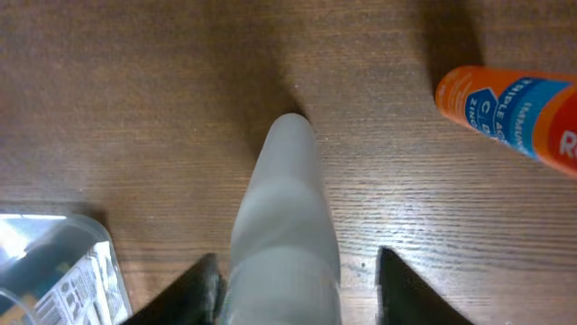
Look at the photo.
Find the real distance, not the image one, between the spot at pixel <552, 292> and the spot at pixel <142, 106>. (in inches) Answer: 11.4 in.
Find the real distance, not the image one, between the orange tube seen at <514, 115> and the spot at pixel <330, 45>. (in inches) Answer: 3.4 in.
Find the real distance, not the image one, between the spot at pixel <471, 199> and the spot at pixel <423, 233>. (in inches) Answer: 1.4 in.
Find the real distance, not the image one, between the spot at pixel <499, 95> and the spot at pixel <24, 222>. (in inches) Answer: 10.9 in.
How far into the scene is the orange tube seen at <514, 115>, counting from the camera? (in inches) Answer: 3.8 in.
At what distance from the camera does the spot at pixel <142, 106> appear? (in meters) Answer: 0.162 m.
